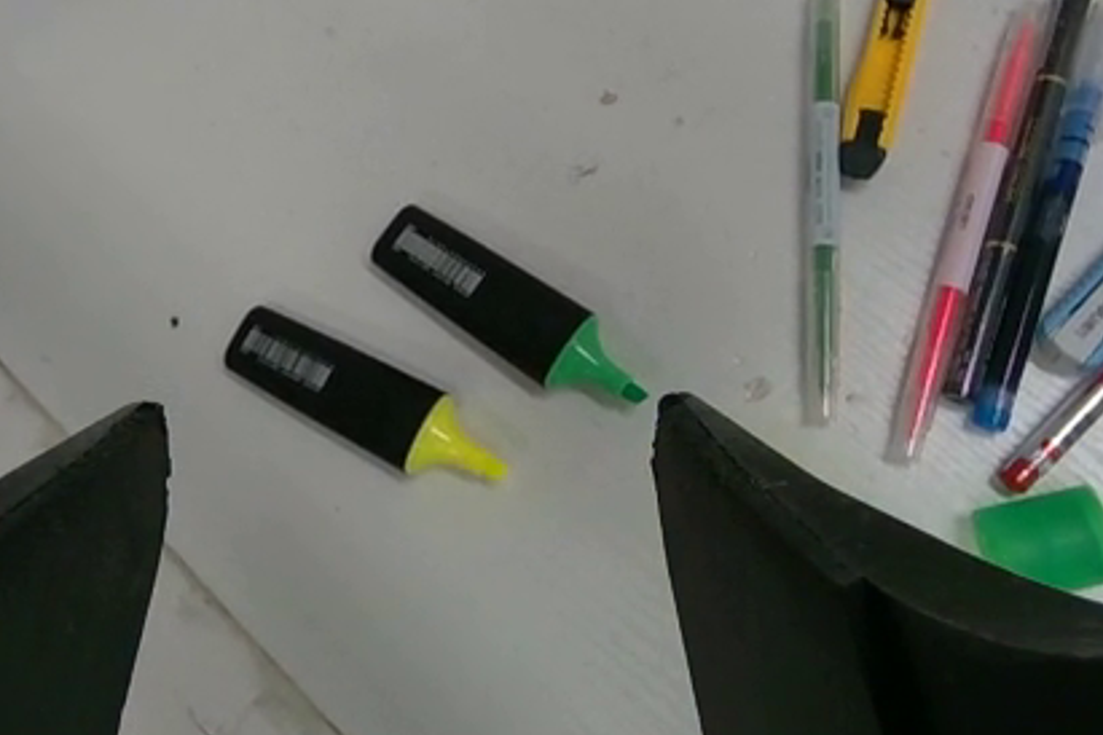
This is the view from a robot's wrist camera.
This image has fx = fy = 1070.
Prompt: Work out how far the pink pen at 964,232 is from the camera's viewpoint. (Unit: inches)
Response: 12.3

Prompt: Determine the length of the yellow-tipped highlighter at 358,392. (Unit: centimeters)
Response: 9.8

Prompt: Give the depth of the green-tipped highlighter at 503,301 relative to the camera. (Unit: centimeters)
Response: 32.8

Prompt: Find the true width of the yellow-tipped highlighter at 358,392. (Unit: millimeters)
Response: 26

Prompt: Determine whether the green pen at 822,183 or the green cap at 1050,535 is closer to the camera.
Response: green cap

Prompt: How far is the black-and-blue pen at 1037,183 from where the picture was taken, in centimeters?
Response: 31.3

